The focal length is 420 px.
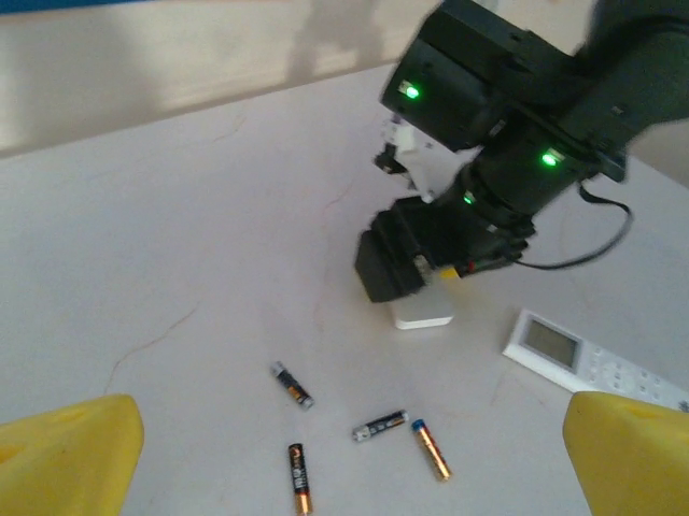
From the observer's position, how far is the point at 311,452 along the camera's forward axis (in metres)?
0.293

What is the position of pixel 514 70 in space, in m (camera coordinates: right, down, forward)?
(0.085, -0.095, 0.212)

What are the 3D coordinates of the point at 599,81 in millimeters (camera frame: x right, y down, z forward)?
(113, -78, 186)

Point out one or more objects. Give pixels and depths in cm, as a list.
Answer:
- table [194, 214]: 42.7 cm
- batteries [380, 426]: 30.6 cm

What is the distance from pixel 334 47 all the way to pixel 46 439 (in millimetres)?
666

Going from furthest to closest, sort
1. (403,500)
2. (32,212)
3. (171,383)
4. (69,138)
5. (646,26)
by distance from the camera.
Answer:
(69,138)
(32,212)
(171,383)
(403,500)
(646,26)

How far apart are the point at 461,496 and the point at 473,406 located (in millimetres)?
67

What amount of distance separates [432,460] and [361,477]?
52mm

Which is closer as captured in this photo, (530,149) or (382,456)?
(530,149)

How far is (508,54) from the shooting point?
0.212 m

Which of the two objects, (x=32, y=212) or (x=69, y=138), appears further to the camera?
(x=69, y=138)

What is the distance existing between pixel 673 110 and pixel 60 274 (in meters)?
0.433

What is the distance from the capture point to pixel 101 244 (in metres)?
0.387

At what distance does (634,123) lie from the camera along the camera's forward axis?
18.9 cm

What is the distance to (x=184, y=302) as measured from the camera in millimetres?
359

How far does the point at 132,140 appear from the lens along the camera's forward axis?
1.611 ft

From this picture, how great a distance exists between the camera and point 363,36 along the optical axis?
0.655 meters

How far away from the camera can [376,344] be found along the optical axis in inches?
14.00
